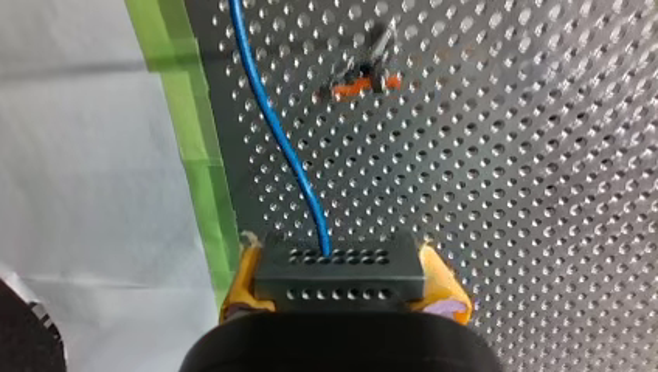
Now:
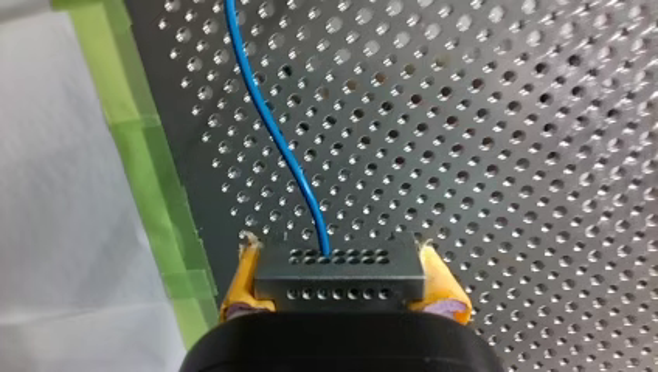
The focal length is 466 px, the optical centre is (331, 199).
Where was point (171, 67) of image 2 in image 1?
[236, 126]
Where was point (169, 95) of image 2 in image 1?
[232, 145]
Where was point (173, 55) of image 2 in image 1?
[239, 117]
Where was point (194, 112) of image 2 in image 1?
[250, 160]
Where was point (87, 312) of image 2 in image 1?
[147, 287]
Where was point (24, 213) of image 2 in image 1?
[105, 209]
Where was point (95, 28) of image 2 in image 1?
[180, 89]
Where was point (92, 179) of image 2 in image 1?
[163, 194]
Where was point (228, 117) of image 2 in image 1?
[276, 168]
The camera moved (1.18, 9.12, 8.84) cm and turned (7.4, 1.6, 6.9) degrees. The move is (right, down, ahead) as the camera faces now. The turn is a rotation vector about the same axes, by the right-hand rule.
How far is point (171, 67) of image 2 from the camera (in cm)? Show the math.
In image 1: (236, 126)
Lens distortion: small
Without the rotation = (236, 126) rotated by (-7.4, -1.6, -6.9) degrees = (219, 199)
Disparity in y = 199 - 67 = 132 px
Pixels from centre = 199 - 199 = 0 px
Depth = (focal length * move down - pixels from centre * move ahead) / disparity = (466 * 9.12 - 0 * 8.84) / 132 = (4249.92 - 0) / 132 = 4249.92 / 132 = 32.2 cm
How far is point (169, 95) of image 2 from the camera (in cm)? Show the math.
In image 1: (232, 145)
Lens distortion: small
Without the rotation = (232, 145) rotated by (-7.4, -1.6, -6.9) degrees = (217, 218)
Disparity in y = 218 - 95 = 123 px
Pixels from centre = 218 - 199 = 19 px
Depth = (focal length * move down - pixels from centre * move ahead) / disparity = (466 * 9.12 - 19 * 8.84) / 123 = (4249.92 - 167.96) / 123 = 4081.96 / 123 = 33.2 cm
